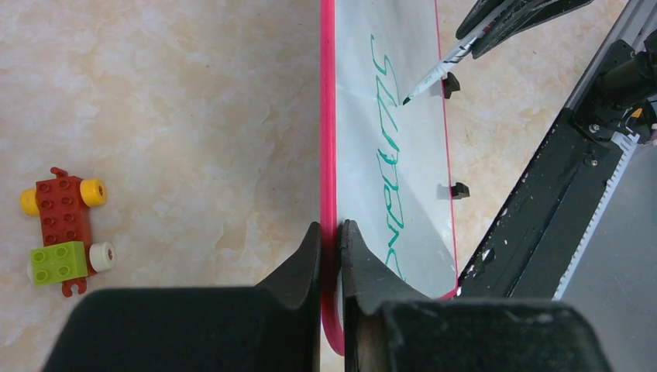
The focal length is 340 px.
If a robot that mixes up left and right were told to grab the one on the left in this view, which of the small brick toy car near 71,259 or the white marker near 459,52 would it grab?
A. the white marker
B. the small brick toy car
A
Which of the white marker near 459,52 or the small brick toy car near 71,259 could be slid left, as the camera sees it, without getting any closer to the other?
A. the white marker
B. the small brick toy car
B
Starting a slow upward pan at the bottom of the picture, which would a viewer see before the other: the white marker near 459,52 or the small brick toy car near 71,259?
A. the white marker
B. the small brick toy car
B
Does a band rising from the image's bottom edge touch the small brick toy car near 71,259 before it touches the white marker near 459,52?
A. no
B. yes
B
